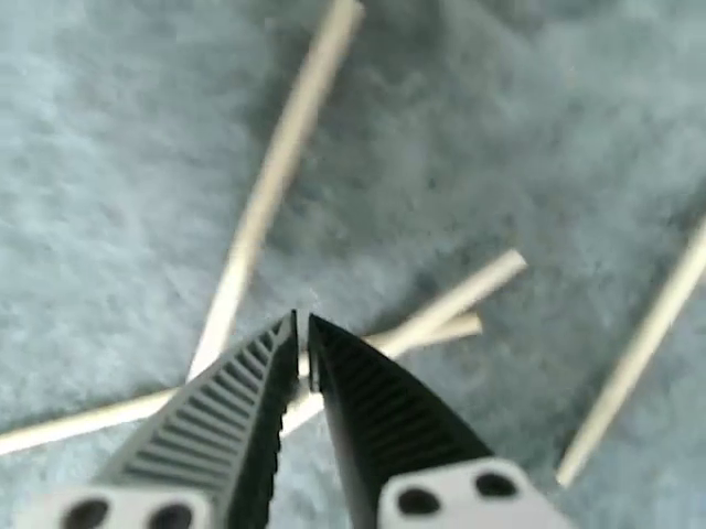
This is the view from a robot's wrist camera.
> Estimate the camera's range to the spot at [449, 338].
About 5.5 inches
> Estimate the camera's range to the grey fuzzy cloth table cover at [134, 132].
About 4.9 inches
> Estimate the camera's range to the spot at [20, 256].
About 5.4 inches
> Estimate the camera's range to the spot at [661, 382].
About 5.6 inches
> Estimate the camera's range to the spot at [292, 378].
About 4.6 inches
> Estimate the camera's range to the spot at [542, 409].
About 5.8 inches
